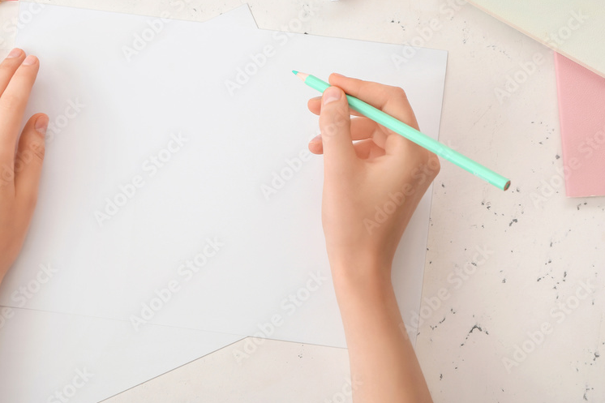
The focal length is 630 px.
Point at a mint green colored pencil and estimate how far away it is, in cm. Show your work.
Pixel: (412, 134)
Edges: (292, 70), (508, 186)
Size in pixels = √((508 - 292)² + (186 - 70)²) = 245 px
True size ≈ 16.6 cm
Depth = focal length · true size / size in pixels = 630 · 16.6 / 245 = 42.7 cm
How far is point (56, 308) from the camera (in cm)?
52.3
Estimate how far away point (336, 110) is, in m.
0.46
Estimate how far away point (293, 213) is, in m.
0.53
